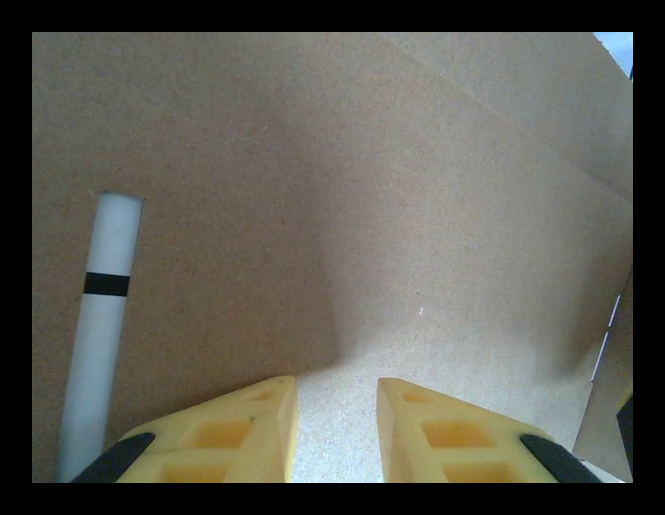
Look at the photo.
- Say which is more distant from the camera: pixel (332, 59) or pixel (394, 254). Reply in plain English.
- Farther: pixel (394, 254)
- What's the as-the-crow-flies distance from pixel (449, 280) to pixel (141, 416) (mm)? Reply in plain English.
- Estimated: 103 millimetres.
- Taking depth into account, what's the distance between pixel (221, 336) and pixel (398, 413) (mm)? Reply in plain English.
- 41 millimetres
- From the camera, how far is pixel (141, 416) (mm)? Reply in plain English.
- That's 75 millimetres.
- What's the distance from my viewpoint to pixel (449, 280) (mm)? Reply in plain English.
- I'd estimate 133 millimetres.
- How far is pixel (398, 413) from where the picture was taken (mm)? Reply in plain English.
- Looks like 72 millimetres.
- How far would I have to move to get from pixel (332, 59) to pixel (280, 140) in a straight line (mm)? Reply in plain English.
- My estimate is 24 millimetres.
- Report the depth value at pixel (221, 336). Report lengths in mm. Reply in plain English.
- 82 millimetres or so.
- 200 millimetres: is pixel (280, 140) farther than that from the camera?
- no
